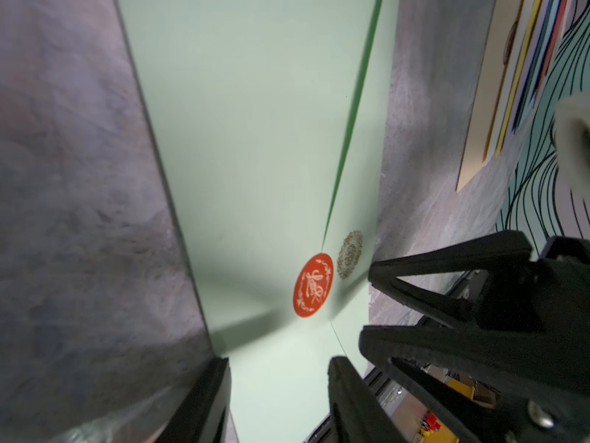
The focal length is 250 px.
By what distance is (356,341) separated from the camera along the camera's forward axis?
186 millimetres

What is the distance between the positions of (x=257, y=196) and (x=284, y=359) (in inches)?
3.31

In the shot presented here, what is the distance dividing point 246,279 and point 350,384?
0.153ft

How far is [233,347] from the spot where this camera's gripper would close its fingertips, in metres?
0.019

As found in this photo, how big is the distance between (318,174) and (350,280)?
0.075m

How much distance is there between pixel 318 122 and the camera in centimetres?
9.4

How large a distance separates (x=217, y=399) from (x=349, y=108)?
0.110 meters

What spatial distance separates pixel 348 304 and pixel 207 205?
4.62 inches

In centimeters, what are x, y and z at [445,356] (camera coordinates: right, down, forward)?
(6.3, 5.3, 10.8)

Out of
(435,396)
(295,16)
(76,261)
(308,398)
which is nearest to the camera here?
(76,261)

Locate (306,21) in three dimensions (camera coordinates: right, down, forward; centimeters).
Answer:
(0.3, -5.7, 7.8)

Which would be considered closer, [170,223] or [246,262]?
[170,223]

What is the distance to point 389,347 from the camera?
12.5 cm

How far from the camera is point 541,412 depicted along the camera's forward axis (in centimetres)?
10.0

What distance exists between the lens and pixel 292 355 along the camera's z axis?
130mm

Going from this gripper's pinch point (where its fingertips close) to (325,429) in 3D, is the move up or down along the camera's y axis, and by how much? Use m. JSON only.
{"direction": "down", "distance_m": 0.097}

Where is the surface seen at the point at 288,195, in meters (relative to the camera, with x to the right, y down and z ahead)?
(-0.003, -0.009, 0.094)

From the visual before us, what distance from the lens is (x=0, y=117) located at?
0.133 ft

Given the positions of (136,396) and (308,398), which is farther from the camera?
(308,398)

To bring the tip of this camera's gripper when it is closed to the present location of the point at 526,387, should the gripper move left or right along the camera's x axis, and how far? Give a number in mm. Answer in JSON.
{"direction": "right", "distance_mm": 88}

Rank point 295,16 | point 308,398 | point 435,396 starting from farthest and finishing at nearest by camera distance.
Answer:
point 308,398 > point 435,396 > point 295,16

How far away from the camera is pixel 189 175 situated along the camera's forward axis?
0.219 feet

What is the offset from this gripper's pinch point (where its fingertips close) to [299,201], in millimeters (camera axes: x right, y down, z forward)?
(8, -59, 6)

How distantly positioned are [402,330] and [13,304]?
139 mm

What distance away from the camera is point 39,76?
0.043m

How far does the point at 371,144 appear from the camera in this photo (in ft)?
0.411
